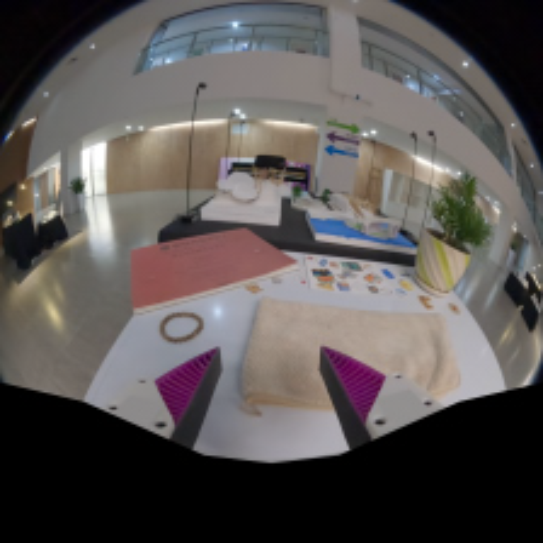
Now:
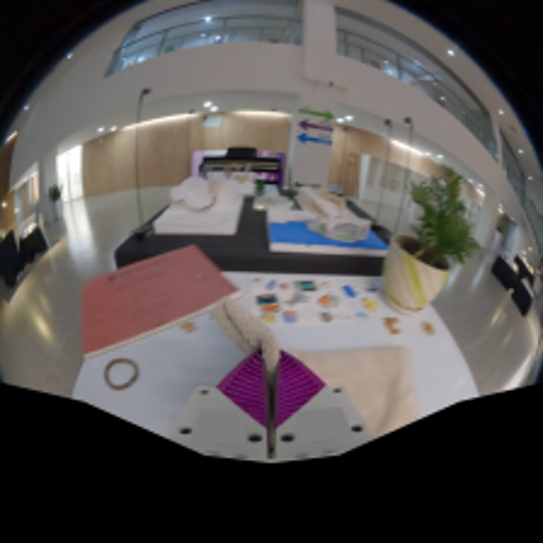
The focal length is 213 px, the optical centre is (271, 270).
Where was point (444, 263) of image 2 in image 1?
[466, 249]
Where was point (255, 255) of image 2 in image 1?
[302, 242]
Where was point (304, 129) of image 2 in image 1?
[331, 141]
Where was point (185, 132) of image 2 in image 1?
[213, 137]
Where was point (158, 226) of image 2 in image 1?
[204, 213]
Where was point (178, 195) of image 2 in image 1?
[225, 186]
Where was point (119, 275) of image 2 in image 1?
[173, 245]
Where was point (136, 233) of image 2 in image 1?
[182, 217]
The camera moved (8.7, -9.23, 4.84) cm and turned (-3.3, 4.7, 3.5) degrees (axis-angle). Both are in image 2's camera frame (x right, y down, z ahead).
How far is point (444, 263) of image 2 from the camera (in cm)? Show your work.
Match in image 1: (466, 249)
Lens distortion: too large to triangulate
Depth ~ 36.7 cm
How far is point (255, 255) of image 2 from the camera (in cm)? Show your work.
Match in image 1: (302, 242)
Lens distortion: small
With the camera's turn undone = (302, 242) rotated by (3.3, -4.7, -3.5) degrees = (282, 228)
Disparity in x = 282 - 255 = 27 px
Pixels from centre = 282 - 271 = 11 px
Depth = (focal length * move right - pixels from centre * move ahead) / disparity = (213 * 8.7 - 11 * 4.84) / 27 = (1853.1 - 53.24) / 27 = 1799.86 / 27 = 66.7 cm
